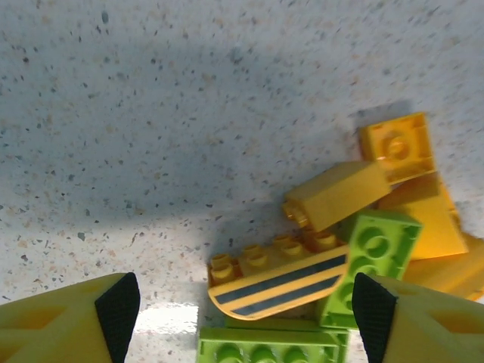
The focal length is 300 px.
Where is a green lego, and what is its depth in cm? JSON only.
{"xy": [221, 344], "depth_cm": 13.2}
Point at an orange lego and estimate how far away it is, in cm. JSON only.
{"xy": [397, 143], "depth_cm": 14.8}
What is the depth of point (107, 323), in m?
0.075
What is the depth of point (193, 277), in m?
0.150
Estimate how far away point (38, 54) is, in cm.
13.6
